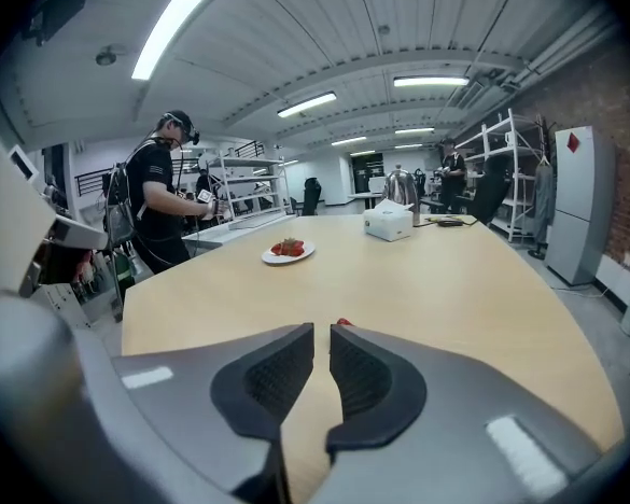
### Range to pixel (227, 111)?
240.3 centimeters

### Do you think pixel (420, 159) or pixel (252, 248) is closer to the camera?
pixel (252, 248)

### What's the depth to pixel (311, 165)?
510.3 centimeters

### Which is further into the scene, pixel (383, 280) or pixel (417, 238)?
pixel (417, 238)

### Estimate the camera's range to pixel (319, 346).
17.2 centimeters

### What is the Euclidean distance between pixel (420, 159) and pixel (311, 165)?
359.9 centimeters

